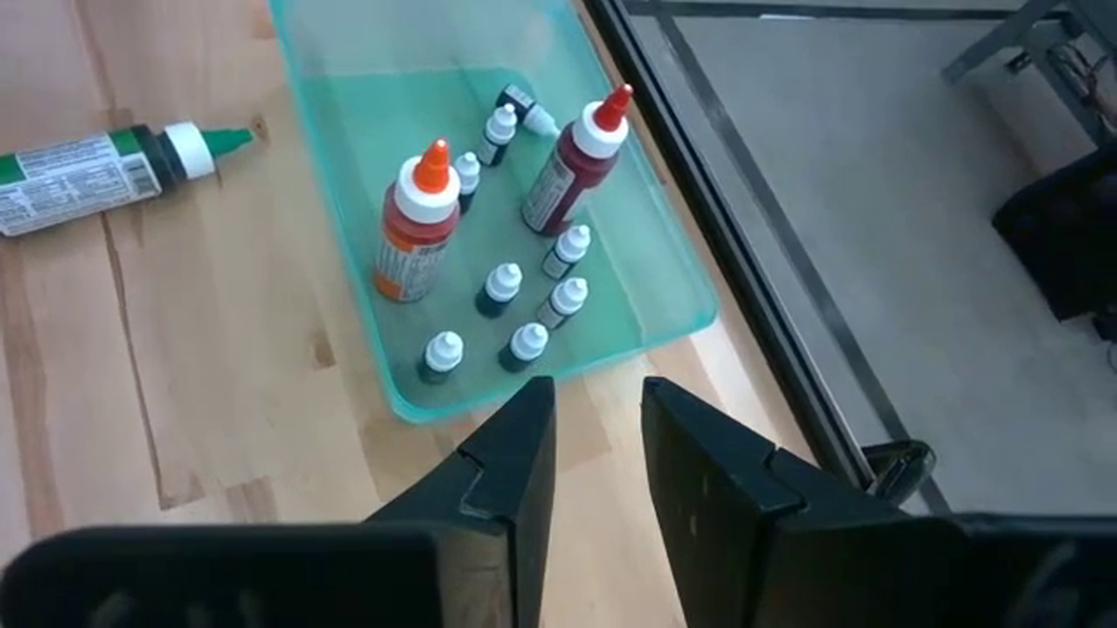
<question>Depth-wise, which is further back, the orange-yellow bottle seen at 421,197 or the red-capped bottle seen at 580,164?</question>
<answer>The red-capped bottle.</answer>
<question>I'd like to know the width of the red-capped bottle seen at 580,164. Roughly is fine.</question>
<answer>3 cm.</answer>
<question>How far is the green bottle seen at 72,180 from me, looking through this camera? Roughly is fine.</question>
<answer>26 cm.</answer>
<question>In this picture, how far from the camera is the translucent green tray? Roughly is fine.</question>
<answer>39 cm.</answer>
